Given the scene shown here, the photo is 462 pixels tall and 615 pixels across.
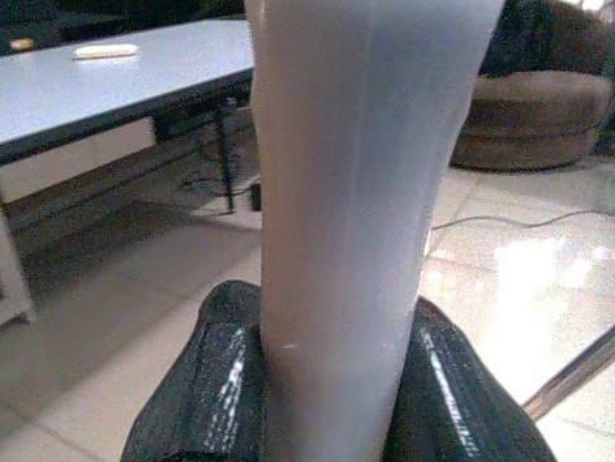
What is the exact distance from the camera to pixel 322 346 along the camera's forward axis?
66 mm

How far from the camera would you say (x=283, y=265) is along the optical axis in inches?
2.48

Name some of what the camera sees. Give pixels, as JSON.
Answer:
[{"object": "broom handle", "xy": [355, 208]}]

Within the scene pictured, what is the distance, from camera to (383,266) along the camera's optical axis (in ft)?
0.20

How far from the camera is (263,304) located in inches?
2.73

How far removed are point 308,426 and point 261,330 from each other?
1.5cm

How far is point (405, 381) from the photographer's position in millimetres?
73

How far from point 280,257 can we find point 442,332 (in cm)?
2.8

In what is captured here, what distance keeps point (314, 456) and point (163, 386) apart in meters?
0.02

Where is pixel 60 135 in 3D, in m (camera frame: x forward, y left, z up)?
(0.598, 0.284, 0.110)

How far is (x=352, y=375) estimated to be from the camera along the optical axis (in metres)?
0.07

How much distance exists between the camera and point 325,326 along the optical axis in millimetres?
64

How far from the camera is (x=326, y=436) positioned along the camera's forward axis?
73mm

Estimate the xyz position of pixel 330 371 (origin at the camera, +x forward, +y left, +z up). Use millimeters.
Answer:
(67, -3, -18)
